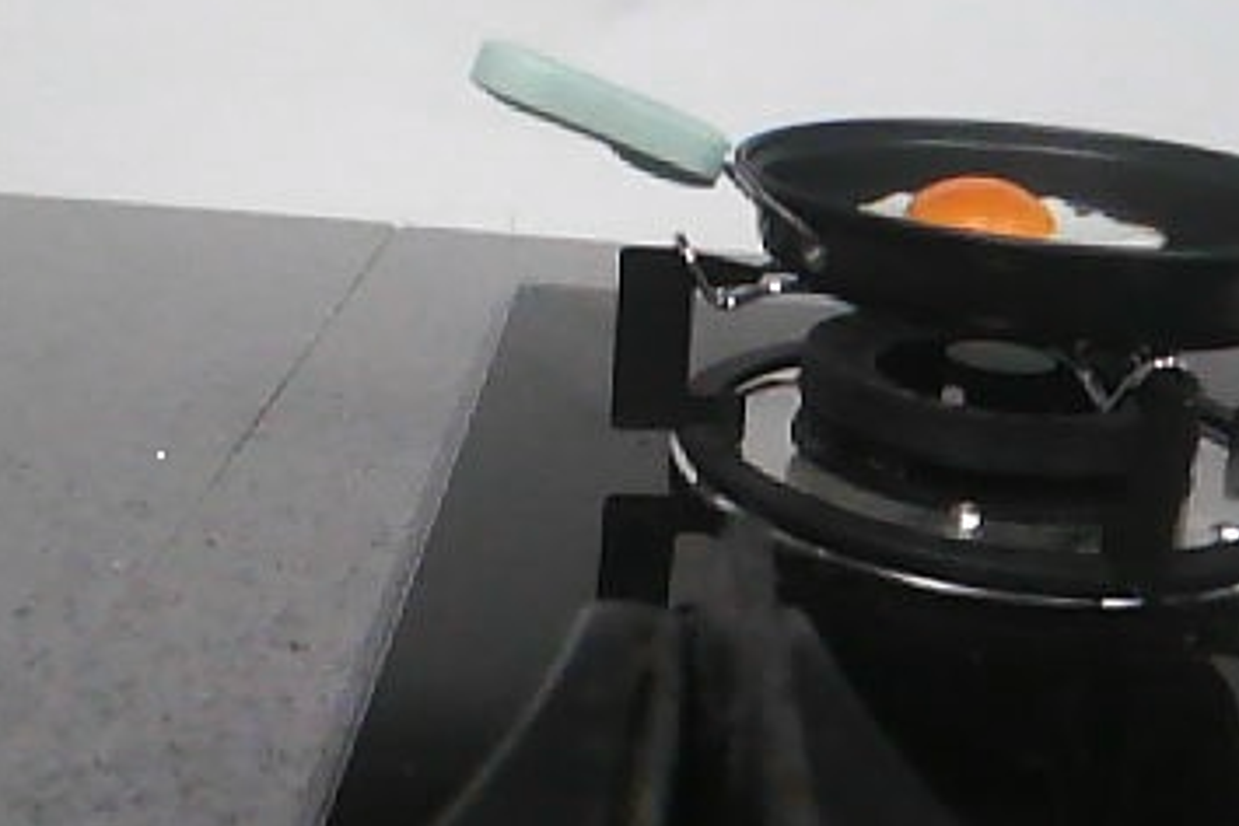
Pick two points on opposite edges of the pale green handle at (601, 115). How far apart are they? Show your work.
Actual size: about 6.4 cm
Opposite edges: (473, 62), (725, 167)
Size in pixels = sqrt((725 - 473)^2 + (167 - 62)^2) = 273 px
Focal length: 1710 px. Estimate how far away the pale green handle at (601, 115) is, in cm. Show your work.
Depth = focal length * actual size / size in pixels = 1710 * 6.4 / 273 = 40.1 cm
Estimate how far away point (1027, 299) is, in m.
0.387
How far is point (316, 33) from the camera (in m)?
0.716
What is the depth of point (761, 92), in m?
0.728
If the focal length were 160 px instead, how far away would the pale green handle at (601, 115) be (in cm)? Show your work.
Depth = focal length * actual size / size in pixels = 160 * 6.4 / 273 = 3.8 cm
